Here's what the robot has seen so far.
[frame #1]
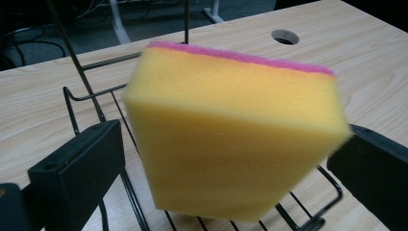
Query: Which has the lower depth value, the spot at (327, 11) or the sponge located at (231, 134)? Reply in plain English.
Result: Depth-wise, of the spot at (327, 11) and the sponge located at (231, 134), the nearer is the sponge located at (231, 134).
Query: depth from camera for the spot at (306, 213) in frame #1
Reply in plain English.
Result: Along the camera's viewing axis, the spot at (306, 213) in frame #1 is 18.3 cm out.
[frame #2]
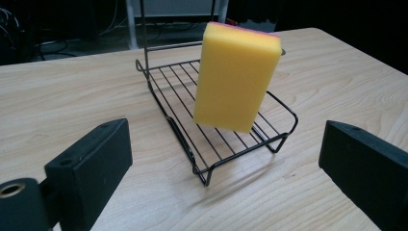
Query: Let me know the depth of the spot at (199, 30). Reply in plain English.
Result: From the lens, the spot at (199, 30) is about 208.6 cm away.
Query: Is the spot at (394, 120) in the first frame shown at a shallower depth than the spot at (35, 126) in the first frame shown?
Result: No.
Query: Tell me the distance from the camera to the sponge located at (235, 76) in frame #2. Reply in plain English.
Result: In camera coordinates, the sponge located at (235, 76) in frame #2 has a depth of 19.7 cm.
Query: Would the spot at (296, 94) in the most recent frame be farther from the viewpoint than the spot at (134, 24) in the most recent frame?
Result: No.
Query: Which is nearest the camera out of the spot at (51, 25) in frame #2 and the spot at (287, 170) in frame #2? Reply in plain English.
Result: The spot at (51, 25) in frame #2 and the spot at (287, 170) in frame #2 differ in depth, and the closer of them is the spot at (287, 170) in frame #2.
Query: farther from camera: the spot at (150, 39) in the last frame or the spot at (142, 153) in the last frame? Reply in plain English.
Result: Between the spot at (150, 39) in the last frame and the spot at (142, 153) in the last frame, the more distant from the lens is the spot at (150, 39) in the last frame.
